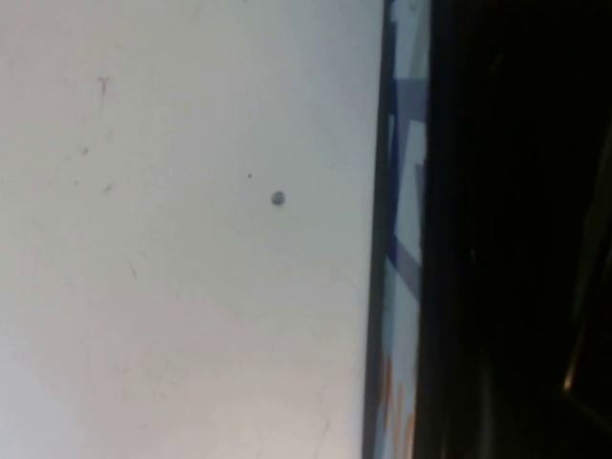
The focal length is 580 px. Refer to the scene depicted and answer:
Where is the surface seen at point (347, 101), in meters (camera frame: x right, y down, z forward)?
(0.010, -0.032, 0.134)

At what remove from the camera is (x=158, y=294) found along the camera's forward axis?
0.470 feet

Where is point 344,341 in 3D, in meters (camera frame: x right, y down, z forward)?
(0.010, 0.025, 0.147)

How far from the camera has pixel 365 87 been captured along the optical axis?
0.133 metres

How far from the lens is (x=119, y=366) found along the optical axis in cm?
14.8

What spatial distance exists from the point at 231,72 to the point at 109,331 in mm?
70

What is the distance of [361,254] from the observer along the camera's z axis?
14.2 centimetres

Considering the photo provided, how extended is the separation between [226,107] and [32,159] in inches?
1.83

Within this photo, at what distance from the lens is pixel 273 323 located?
0.146 meters

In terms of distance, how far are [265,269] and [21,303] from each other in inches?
2.37

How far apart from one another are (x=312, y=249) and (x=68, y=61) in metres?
0.070

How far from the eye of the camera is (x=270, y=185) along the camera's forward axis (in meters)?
0.138

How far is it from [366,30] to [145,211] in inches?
2.59

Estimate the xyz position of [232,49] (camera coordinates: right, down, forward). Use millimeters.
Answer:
(-16, -43, 131)

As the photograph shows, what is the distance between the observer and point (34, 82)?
13.2 centimetres

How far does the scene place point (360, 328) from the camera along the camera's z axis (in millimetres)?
146

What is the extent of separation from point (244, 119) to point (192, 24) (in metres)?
0.023

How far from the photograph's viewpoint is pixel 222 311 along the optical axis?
145 millimetres
